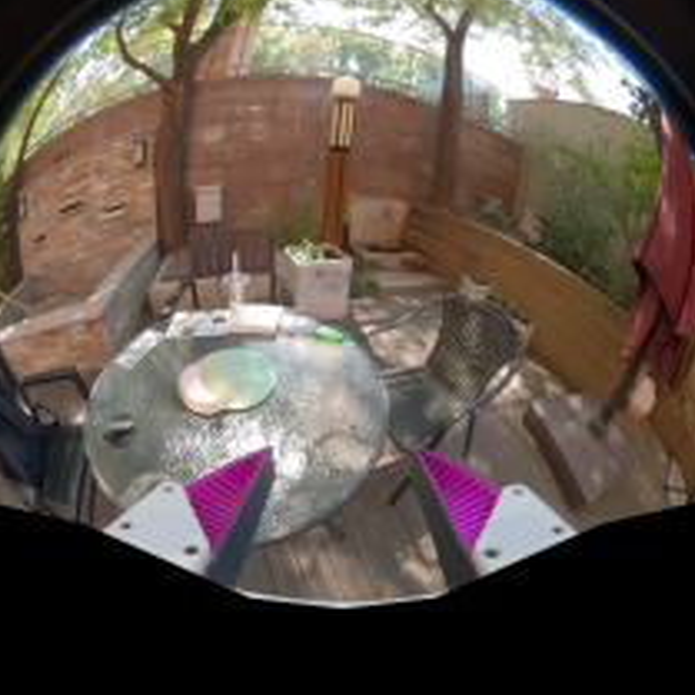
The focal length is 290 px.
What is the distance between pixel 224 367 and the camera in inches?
27.59

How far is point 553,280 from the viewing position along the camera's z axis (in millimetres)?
2000

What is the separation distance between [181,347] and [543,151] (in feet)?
19.51

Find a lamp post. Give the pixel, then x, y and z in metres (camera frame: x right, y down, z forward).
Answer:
(340,141), at (-0.049, -1.735, 1.999)

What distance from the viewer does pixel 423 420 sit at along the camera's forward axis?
108.4 centimetres

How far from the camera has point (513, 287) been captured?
2446 mm

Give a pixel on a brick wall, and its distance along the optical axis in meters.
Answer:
(254, 157), 2.827 meters

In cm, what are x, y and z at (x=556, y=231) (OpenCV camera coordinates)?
(285.6, -156.8, 292.2)

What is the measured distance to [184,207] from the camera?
2.82 m

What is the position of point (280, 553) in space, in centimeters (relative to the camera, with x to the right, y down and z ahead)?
(-26.1, 82.5, 92.0)

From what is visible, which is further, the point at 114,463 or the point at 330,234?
the point at 330,234

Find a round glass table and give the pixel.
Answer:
[287,440]

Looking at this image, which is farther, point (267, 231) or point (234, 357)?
point (267, 231)

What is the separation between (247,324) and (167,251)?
287.6 centimetres

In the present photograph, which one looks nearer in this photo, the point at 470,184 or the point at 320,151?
the point at 320,151

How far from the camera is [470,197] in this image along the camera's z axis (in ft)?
13.55

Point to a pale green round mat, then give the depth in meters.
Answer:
(227, 380), 0.665 meters

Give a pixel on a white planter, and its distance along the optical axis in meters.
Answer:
[317, 280], 2.107 meters

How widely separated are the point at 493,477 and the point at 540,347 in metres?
1.56

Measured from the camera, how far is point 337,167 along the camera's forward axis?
2.15 metres

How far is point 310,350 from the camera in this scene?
80.4 centimetres

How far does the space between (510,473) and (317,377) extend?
1322 millimetres
